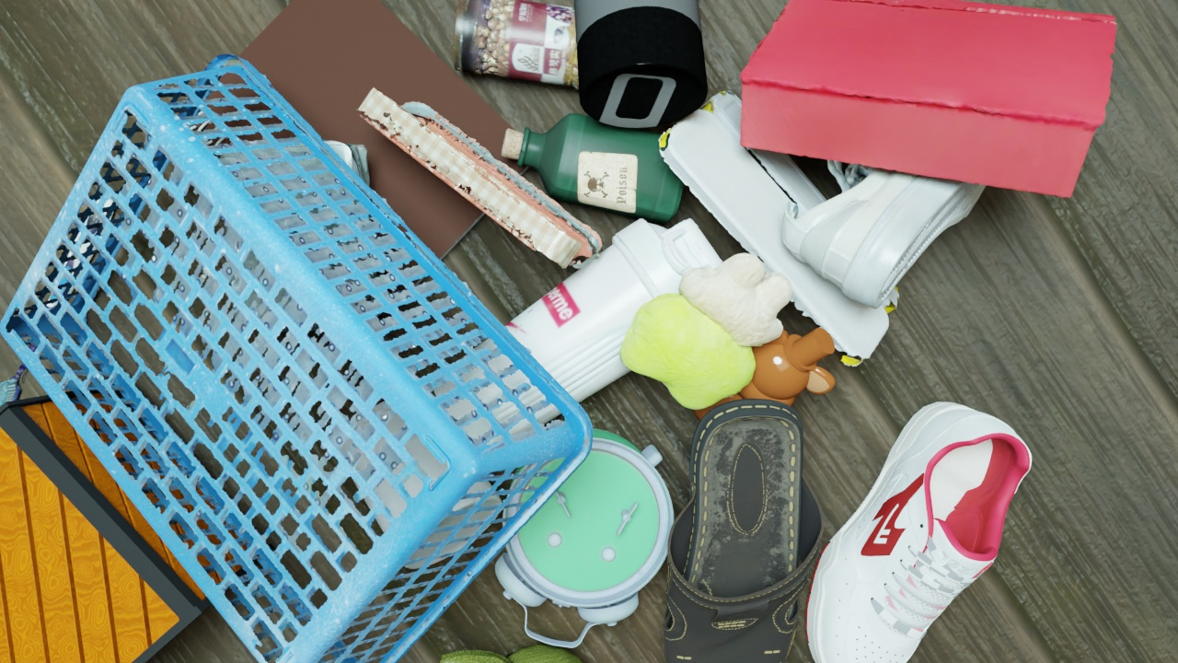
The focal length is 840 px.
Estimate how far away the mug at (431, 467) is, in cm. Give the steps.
Edge pixels: (461, 401), (460, 550)
Physical size parallel to the image plane ≈ 10.7 cm
Apparent size = sqrt((461 - 460)^2 + (550 - 401)^2) = 149 px
Depth = focal length * physical size / apparent size = 840 * 10.7 / 149 = 60.3 cm
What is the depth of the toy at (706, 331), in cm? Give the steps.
Edge pixels: (758, 258), (668, 390)
Physical size parallel to the image plane ≈ 10.4 cm
Apparent size = sqrt((758 - 668)^2 + (390 - 258)^2) = 160 px
Depth = focal length * physical size / apparent size = 840 * 10.4 / 160 = 54.6 cm
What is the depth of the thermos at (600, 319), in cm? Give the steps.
Edge pixels: (545, 369), (705, 236)
Physical size parallel to the image plane ≈ 15.1 cm
Apparent size = sqrt((705 - 545)^2 + (369 - 236)^2) = 208 px
Depth = focal length * physical size / apparent size = 840 * 15.1 / 208 = 61.0 cm
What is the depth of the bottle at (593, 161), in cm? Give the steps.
Edge pixels: (502, 146), (683, 188)
Physical size parallel to the image plane ≈ 13.6 cm
Apparent size = sqrt((683 - 502)^2 + (188 - 146)^2) = 186 px
Depth = focal length * physical size / apparent size = 840 * 13.6 / 186 = 61.4 cm
